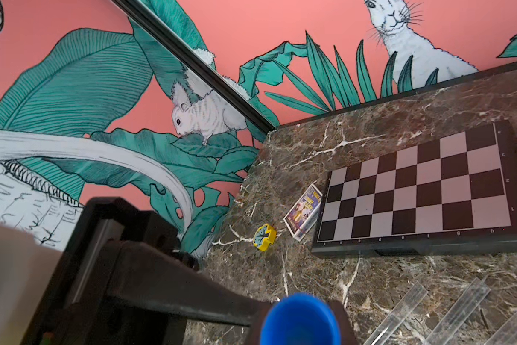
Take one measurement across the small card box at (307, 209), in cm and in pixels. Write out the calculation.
Actual span: about 8.9 cm
Edge pixels: (290, 232), (321, 192)
Span in pixels = sqrt((321 - 290)^2 + (232 - 192)^2) = 51 px
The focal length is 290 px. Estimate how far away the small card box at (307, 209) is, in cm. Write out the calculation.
Depth = focal length * actual span / span in pixels = 290 * 8.9 / 51 = 50.6 cm
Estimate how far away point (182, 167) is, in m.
0.785
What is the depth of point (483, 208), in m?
0.307
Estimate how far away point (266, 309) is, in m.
0.092
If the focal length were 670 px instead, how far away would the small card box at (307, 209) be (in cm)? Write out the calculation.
Depth = focal length * actual span / span in pixels = 670 * 8.9 / 51 = 116.9 cm
